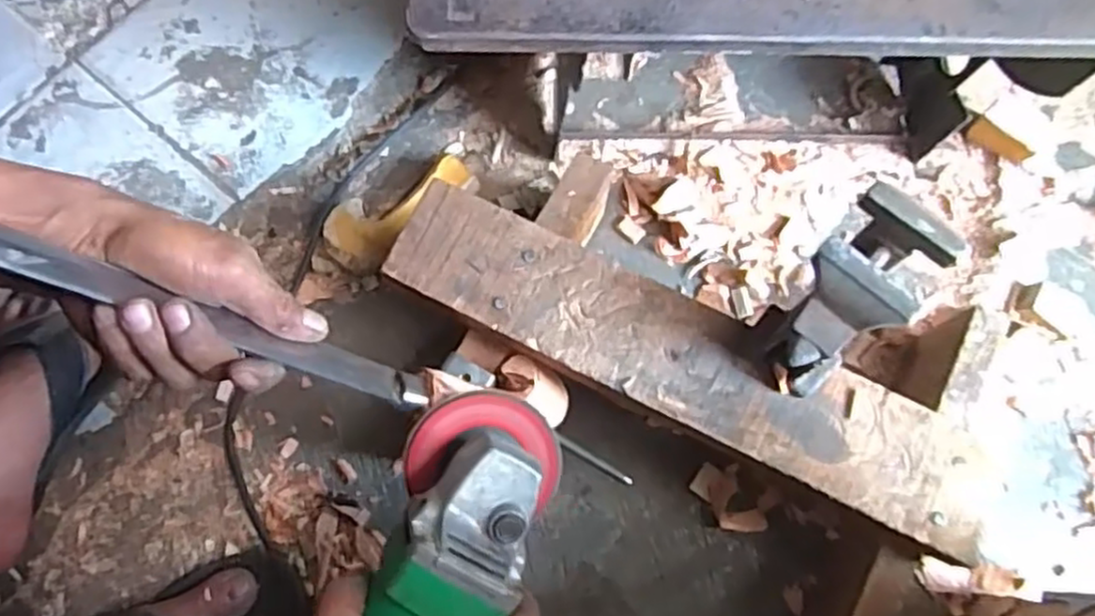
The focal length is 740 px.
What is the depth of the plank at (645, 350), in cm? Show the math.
Edges: (406, 227), (983, 507)
True size: about 42.3 cm
Apparent size = sqrt((983 - 406)^2 + (507 - 227)^2) = 641 px
Depth = focal length * true size / apparent size = 740 * 42.3 / 641 = 48.8 cm
